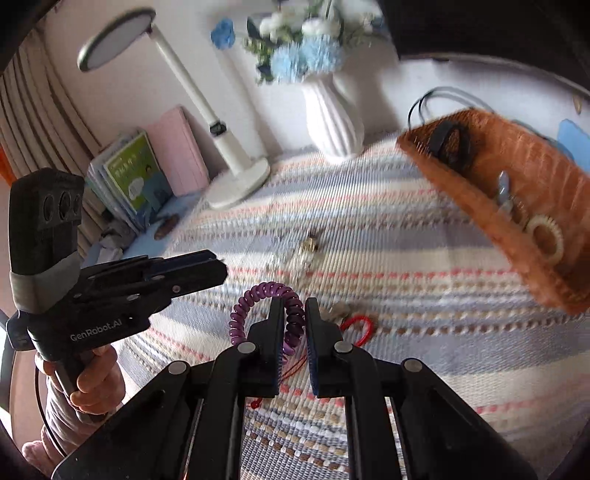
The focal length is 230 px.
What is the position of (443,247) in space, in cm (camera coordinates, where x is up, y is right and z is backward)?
(-0.2, 15.5, -19.8)

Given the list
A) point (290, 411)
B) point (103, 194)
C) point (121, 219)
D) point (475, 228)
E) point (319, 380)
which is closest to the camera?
point (319, 380)

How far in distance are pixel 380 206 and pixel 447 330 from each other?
6.88 inches

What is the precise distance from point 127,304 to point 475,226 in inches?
12.03

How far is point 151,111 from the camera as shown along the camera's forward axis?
489mm

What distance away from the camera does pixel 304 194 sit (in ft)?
1.174

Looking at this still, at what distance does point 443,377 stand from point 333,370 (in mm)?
129

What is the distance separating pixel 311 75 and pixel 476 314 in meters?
0.350

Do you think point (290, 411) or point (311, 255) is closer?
point (290, 411)

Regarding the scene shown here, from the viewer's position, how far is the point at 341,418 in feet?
0.456

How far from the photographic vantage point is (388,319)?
18.0 centimetres

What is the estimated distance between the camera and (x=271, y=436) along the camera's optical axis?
0.473 feet

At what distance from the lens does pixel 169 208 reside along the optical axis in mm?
630

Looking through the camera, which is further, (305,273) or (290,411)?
(305,273)

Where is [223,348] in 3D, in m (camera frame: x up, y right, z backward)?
(-0.116, -0.080, -0.227)

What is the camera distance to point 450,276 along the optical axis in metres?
0.176

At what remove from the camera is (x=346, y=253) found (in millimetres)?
249

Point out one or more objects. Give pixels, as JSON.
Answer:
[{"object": "red cord", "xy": [356, 325]}, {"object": "purple coil bracelet", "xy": [258, 292]}]
